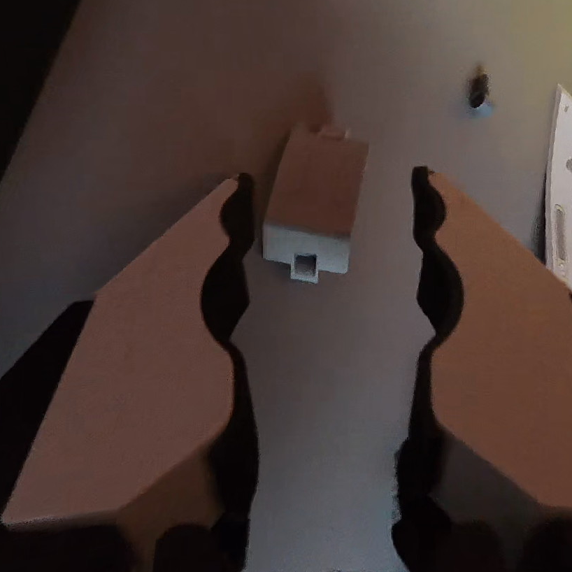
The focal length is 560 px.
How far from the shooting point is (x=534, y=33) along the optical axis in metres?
0.24

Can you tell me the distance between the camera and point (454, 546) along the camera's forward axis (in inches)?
2.42

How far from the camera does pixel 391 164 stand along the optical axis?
0.620 feet

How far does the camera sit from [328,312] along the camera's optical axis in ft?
0.57

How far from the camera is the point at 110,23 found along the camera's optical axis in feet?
0.43

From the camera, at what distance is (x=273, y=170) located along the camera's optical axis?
0.16 meters

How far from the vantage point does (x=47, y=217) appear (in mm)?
127

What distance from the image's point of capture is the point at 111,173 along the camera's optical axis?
134mm

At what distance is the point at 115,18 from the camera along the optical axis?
5.22 inches

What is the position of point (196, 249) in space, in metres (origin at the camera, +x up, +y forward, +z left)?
(0.008, 0.107, 0.016)
